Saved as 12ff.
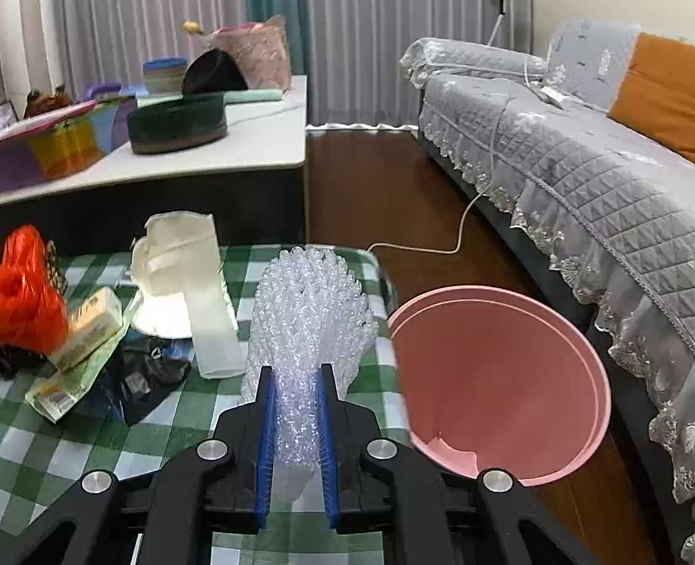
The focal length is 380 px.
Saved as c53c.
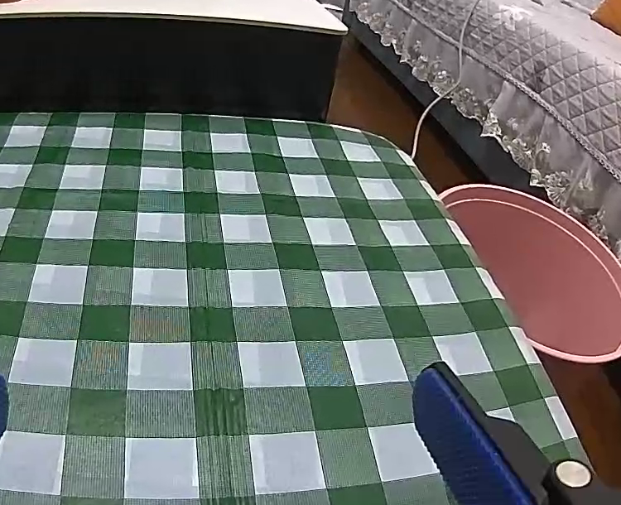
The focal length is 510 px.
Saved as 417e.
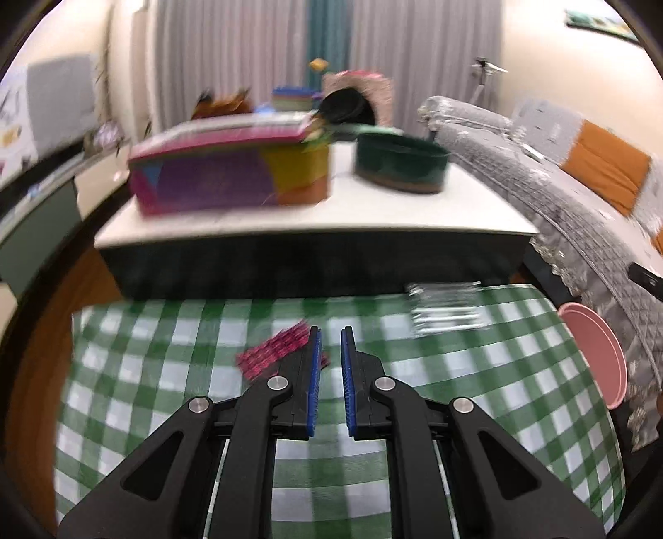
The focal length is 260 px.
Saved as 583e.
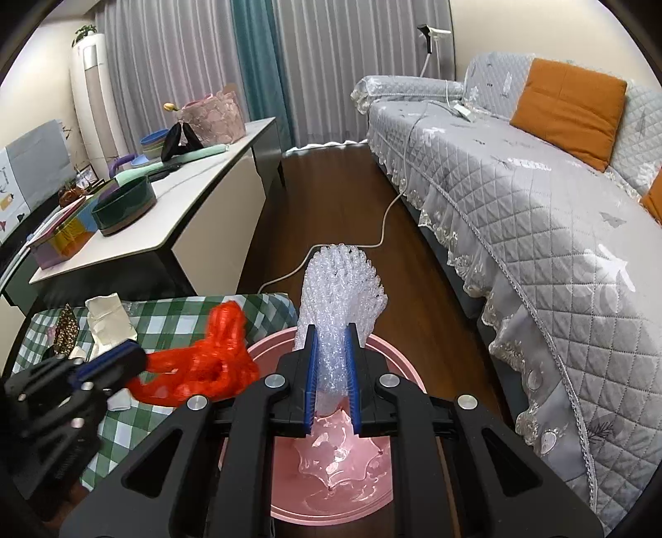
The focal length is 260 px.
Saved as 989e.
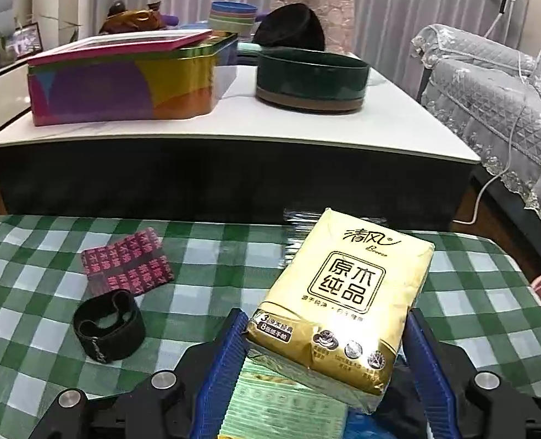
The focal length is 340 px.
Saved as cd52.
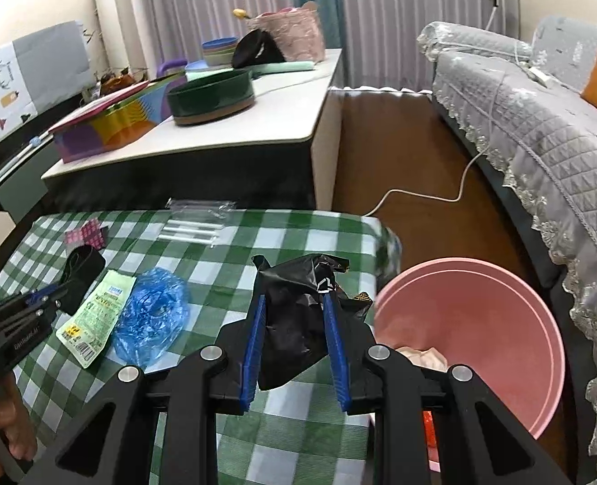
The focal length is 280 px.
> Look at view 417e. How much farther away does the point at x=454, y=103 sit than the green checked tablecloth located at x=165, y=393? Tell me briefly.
Depth difference is 107.2 cm.
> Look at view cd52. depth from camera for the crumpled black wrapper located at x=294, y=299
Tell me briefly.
11.7 cm or so.
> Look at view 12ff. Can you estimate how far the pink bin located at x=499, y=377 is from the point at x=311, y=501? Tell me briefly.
It's about 34.5 cm.
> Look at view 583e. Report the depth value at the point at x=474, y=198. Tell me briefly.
I'd say 42.6 cm.
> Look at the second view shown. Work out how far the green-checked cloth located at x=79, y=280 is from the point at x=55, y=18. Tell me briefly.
Somewhere around 24.3 cm.
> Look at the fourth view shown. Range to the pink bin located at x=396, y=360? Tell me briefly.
Depth: 28.1 cm.
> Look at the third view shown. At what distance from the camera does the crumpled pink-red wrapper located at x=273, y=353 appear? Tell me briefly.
21.5 cm.
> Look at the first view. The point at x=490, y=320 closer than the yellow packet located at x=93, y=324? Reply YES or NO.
NO
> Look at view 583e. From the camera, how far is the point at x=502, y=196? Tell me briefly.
34.2 cm.
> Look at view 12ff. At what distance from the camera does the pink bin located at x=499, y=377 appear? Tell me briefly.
I'd say 46.0 cm.
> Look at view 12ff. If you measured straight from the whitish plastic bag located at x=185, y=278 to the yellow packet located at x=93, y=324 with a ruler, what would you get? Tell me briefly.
I'd say 10.3 cm.
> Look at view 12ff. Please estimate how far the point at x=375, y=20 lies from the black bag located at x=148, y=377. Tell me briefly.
My estimate is 223.9 cm.
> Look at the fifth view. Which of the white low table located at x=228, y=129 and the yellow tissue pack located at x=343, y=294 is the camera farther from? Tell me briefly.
The white low table is further.
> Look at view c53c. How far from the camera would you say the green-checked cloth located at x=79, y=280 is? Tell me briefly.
It's roughly 27.4 cm from the lens.
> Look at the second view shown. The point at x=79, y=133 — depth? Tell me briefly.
38.9 cm from the camera.
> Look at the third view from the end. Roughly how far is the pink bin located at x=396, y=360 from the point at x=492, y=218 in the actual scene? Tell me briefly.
approx 30.5 cm
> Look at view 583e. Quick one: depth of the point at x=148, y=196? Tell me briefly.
That's 37.1 cm.
